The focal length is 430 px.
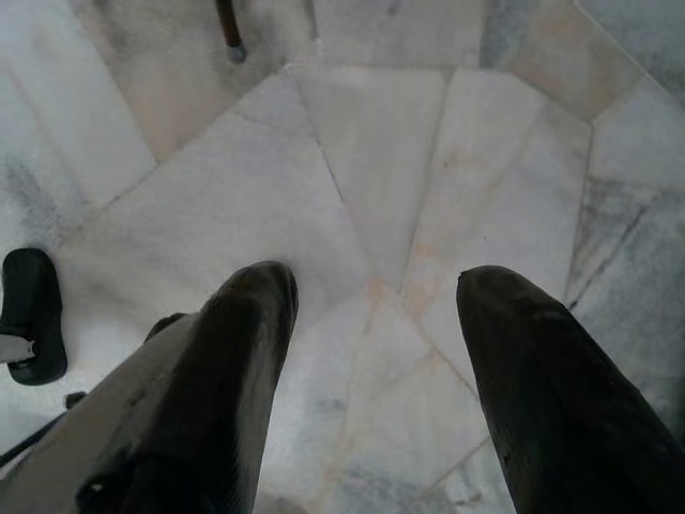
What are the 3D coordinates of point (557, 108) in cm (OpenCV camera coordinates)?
(33.5, -21.7, 65.8)

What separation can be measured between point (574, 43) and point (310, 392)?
67.4 cm

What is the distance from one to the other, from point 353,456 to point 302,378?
0.489ft

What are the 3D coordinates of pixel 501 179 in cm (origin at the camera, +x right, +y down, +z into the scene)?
(24.7, -10.7, 65.6)

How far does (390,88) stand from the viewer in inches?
25.08

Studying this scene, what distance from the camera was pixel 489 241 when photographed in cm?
66.0

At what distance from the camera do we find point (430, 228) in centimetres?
65.1

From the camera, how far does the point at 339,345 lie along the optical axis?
0.65 m

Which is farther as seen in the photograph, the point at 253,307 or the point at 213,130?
the point at 213,130

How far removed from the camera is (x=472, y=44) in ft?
2.11

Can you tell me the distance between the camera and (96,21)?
606 millimetres

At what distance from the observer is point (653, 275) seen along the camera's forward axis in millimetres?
683

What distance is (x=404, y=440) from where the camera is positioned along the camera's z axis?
66.6 cm

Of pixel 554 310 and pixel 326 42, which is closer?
pixel 554 310

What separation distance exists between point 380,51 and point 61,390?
69.3cm

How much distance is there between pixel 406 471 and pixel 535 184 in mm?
494

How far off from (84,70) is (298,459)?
65.8 cm

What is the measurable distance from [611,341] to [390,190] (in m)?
0.44

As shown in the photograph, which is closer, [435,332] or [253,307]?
[253,307]

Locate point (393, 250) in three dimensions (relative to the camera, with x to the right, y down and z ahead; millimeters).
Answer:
(80, 1, 649)

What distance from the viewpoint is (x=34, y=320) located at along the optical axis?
0.58 meters
